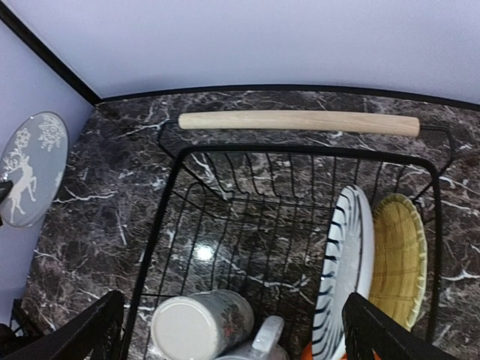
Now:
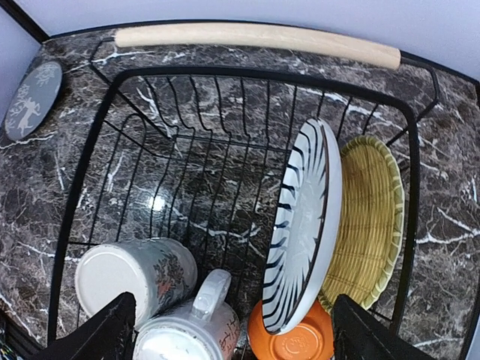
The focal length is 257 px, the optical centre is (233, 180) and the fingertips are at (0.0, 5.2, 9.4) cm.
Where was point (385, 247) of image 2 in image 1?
[413, 290]
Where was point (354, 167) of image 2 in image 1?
[389, 220]
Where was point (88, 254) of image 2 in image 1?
[163, 304]
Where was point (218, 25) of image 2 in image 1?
[269, 113]
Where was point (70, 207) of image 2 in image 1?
[144, 264]
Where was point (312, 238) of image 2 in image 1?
[353, 286]
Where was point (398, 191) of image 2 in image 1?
[421, 243]
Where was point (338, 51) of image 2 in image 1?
[367, 129]
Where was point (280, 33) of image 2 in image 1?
[320, 118]
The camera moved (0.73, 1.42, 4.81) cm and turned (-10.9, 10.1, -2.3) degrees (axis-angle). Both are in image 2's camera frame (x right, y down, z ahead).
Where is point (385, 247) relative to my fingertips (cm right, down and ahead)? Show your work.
Same point in image 1: (413, 290)
Lens distortion: too large to triangulate
Estimated depth ~ 16.5 cm
Right of the camera ~ 11.4 cm
Down from the camera ~ 5.0 cm
From the fingertips = (right, down, depth) - fingertips = (11.4, 5.0, 16.5) - (0.0, 5.2, 9.4) = (11.4, -0.2, 7.1) cm
Between the fingers? no
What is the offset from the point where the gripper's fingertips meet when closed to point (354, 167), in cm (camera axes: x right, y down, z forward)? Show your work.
Same point in image 1: (389, 220)
Lens distortion: too large to triangulate
Estimated depth ~ 24.9 cm
Right of the camera ~ 12.7 cm
Down from the camera ~ -1.4 cm
From the fingertips = (right, down, depth) - fingertips = (12.7, -1.4, 24.9) - (0.0, 5.2, 9.4) = (12.7, -6.6, 15.5) cm
Between the fingers? no
